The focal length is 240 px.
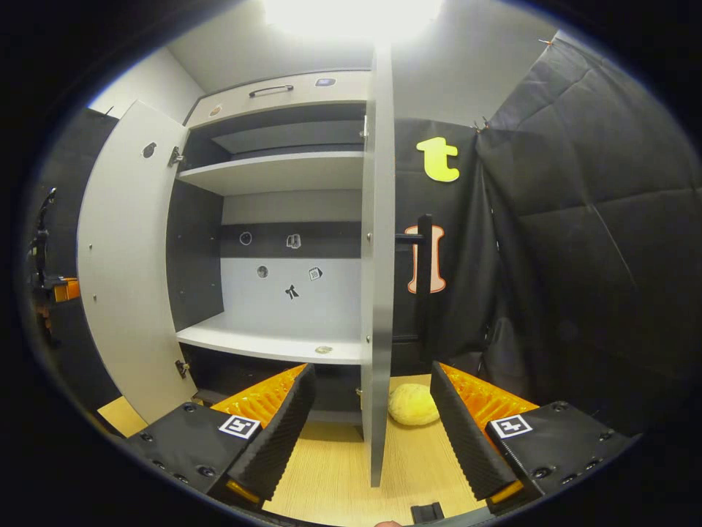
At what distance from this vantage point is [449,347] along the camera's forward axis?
0.961 m

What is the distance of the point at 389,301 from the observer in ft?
0.498

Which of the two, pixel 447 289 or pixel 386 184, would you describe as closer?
pixel 386 184

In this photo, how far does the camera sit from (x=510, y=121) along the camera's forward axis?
1.933ft

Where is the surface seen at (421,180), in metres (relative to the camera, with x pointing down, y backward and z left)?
(-0.432, -0.978, -0.313)

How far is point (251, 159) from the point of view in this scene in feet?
1.250

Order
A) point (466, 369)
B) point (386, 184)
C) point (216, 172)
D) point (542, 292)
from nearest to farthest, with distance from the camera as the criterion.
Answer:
1. point (386, 184)
2. point (216, 172)
3. point (542, 292)
4. point (466, 369)

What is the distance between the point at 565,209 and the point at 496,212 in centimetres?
48.8

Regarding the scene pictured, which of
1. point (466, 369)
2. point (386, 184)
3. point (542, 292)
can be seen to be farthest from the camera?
point (466, 369)

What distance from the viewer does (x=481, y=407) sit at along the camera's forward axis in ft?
0.254

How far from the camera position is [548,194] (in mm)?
465

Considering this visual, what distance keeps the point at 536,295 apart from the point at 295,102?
934 mm

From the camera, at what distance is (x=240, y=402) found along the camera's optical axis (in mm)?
89

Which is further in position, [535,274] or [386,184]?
[535,274]

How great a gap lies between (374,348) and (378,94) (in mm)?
225

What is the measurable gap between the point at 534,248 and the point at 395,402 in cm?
69.9

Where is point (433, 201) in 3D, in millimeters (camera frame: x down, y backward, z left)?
(-316, -973, -362)

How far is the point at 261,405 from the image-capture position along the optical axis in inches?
3.53

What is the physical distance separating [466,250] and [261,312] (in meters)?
0.876

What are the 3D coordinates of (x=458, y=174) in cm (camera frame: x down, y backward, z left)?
(-49.0, -97.2, -50.2)

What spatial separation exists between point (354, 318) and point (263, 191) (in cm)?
49.4

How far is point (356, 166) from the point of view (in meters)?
0.427

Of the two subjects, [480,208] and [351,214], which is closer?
[351,214]
